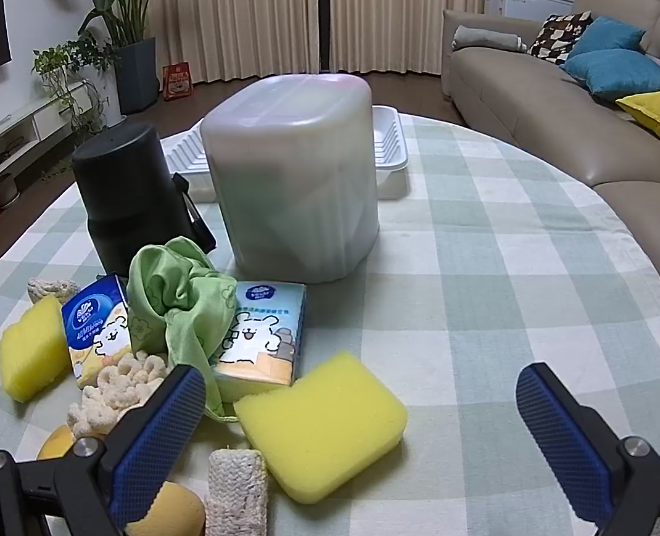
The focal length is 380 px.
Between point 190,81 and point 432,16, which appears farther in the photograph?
point 190,81

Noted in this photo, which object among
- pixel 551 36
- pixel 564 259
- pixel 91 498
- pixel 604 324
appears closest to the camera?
pixel 91 498

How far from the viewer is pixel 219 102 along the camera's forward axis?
229.6 centimetres

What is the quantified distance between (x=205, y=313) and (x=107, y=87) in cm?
262.1

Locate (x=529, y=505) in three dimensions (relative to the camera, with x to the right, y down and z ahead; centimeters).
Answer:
(9.2, 11.5, 13.6)

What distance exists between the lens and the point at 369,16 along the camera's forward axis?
236.0 cm

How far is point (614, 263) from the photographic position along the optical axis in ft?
0.849

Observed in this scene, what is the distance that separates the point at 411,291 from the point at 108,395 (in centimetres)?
19.7

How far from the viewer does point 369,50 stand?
8.337ft

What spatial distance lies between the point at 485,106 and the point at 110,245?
1404mm

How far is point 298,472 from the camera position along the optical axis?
5.55 inches

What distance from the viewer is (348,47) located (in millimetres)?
2546

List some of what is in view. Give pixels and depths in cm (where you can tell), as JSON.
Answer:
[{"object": "cloth", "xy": [513, 263], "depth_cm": 26.9}, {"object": "white tray", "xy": [390, 145]}]

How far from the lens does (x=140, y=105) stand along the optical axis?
2.340m

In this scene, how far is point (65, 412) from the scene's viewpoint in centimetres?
18.6

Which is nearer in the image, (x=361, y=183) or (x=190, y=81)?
(x=361, y=183)

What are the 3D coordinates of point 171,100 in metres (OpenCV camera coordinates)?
(-1.228, -1.256, 2.510)

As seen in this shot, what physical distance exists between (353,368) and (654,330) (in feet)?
0.745
